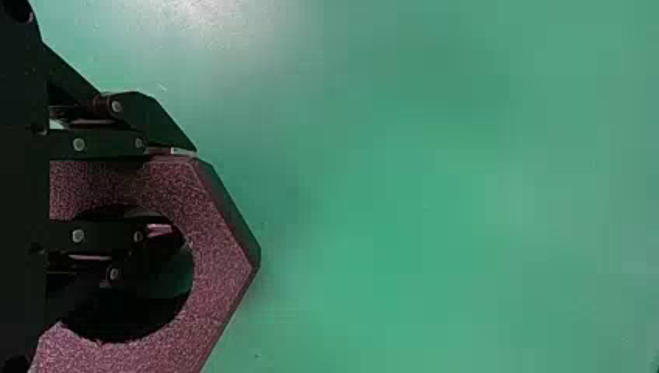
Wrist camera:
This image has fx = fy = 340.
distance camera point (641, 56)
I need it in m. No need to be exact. 0.28 m.
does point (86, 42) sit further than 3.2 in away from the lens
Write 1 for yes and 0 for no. 1
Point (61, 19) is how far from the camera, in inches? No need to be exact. Around 7 in.
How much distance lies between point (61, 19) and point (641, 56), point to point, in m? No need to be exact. It comes to 0.42 m.
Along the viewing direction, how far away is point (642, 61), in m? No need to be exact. The camera is 0.28 m from point (642, 61).
